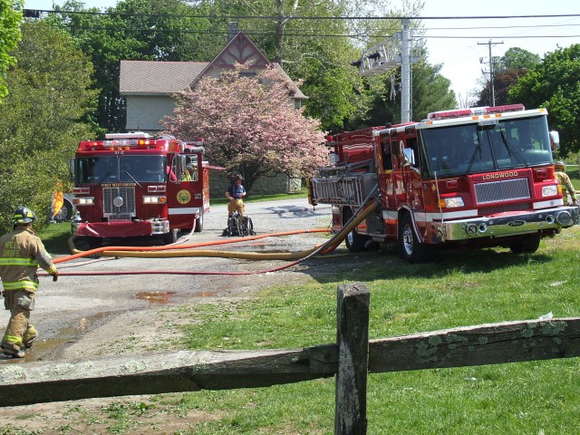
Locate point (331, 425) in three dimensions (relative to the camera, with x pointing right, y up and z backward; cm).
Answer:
(29, -146, -593)

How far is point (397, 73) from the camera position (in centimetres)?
6334

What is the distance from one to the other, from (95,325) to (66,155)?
2020 centimetres

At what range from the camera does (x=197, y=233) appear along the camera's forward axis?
82.3 ft

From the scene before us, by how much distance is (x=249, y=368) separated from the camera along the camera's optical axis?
396 cm

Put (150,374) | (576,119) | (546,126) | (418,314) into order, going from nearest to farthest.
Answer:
(150,374) < (418,314) < (546,126) < (576,119)

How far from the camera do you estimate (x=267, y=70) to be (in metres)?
46.7

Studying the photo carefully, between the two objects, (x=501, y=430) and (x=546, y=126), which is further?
(x=546, y=126)

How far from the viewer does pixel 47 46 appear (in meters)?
46.9

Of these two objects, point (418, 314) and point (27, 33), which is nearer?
point (418, 314)

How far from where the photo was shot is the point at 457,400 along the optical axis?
6.21 meters

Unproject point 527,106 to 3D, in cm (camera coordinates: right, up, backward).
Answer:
(1432, 668, -5066)

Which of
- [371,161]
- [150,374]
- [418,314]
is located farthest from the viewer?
[371,161]

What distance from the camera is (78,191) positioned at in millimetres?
21312

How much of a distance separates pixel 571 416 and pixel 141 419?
318 centimetres

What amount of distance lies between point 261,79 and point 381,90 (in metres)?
12.1

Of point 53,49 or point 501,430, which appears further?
point 53,49

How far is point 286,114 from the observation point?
43.7 metres

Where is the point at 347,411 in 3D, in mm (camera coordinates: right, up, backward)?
(272, -918, -3973)

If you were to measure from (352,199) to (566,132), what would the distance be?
3213 cm

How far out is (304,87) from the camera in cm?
5556

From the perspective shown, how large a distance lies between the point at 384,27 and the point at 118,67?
26.2 metres

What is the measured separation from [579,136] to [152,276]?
35783 mm
